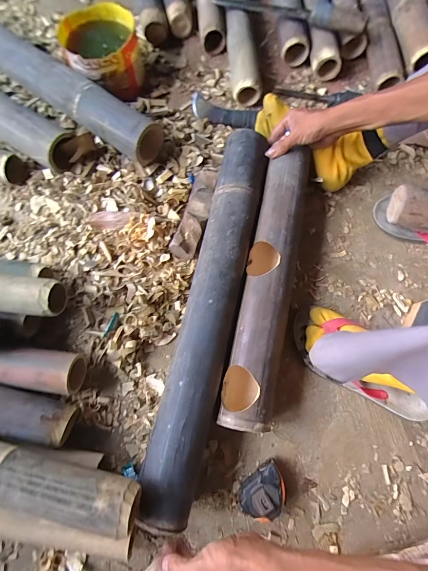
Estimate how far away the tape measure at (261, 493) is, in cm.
45.1
